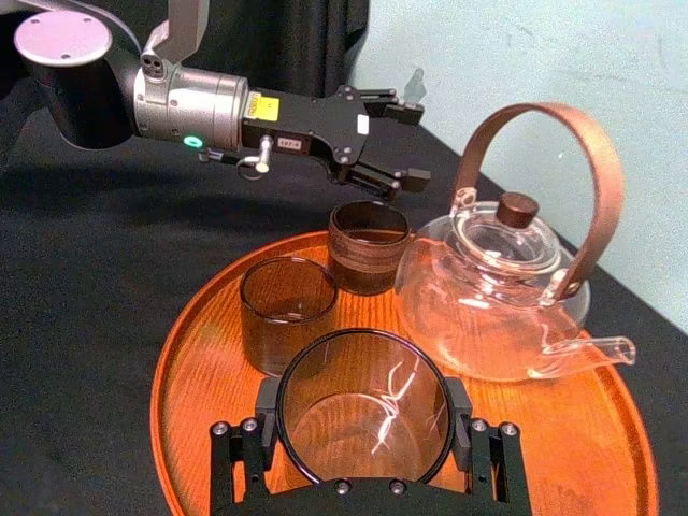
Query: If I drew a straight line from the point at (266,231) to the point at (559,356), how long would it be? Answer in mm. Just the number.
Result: 292
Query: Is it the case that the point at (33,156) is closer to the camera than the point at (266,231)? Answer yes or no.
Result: No
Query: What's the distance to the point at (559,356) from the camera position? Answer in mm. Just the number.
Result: 271
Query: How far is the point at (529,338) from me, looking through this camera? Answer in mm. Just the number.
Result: 277
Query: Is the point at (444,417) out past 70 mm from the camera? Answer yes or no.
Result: Yes
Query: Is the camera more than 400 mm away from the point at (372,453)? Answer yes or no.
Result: No
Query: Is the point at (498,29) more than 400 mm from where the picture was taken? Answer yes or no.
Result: Yes
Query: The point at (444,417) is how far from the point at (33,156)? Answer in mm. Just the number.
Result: 575
